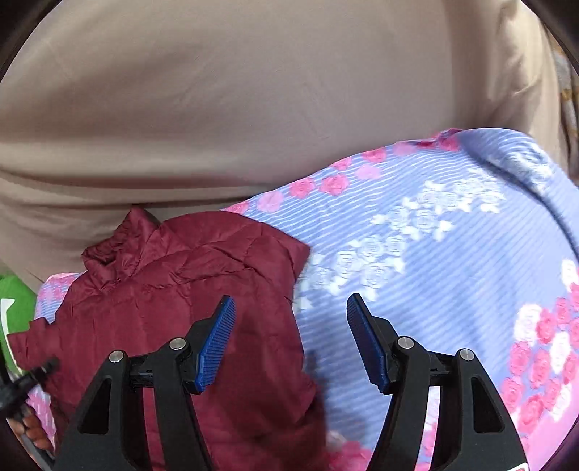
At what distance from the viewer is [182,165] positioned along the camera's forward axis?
23.0 centimetres

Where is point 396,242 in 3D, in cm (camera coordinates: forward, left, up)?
(17.4, -9.0, 0.0)

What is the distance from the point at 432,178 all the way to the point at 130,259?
392mm

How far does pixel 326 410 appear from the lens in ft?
0.41

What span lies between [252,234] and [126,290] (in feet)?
0.49

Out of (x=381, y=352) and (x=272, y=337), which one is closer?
(x=381, y=352)

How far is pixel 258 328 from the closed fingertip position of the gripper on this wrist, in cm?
3.8

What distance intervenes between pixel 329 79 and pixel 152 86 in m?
0.19

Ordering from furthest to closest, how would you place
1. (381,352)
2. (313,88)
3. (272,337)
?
(313,88), (272,337), (381,352)

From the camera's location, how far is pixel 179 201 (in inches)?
10.78

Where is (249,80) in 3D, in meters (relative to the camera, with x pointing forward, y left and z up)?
(0.183, 0.041, 0.166)

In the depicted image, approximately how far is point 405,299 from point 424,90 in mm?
250

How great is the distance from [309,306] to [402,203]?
5.03 inches

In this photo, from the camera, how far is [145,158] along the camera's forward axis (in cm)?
21.2

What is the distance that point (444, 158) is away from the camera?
204 millimetres

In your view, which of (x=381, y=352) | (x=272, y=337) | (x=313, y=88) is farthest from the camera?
(x=313, y=88)

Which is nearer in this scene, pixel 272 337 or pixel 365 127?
pixel 272 337

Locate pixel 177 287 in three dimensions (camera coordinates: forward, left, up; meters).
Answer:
(0.173, 0.097, -0.039)

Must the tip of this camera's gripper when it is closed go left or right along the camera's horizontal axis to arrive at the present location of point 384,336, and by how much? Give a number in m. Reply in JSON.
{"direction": "right", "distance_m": 0.037}

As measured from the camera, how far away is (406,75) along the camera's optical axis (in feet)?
0.60

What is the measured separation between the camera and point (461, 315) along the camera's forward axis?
0.395 ft

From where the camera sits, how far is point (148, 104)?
0.17 meters

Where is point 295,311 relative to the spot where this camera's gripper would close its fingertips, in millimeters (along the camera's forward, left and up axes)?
(47, -3, -19)

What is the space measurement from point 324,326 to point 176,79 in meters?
0.27

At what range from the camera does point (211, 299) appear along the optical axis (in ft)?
0.53

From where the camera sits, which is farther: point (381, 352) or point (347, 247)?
point (347, 247)

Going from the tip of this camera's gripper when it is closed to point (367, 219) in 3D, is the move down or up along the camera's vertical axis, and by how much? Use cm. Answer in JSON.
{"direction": "up", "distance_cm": 5.8}
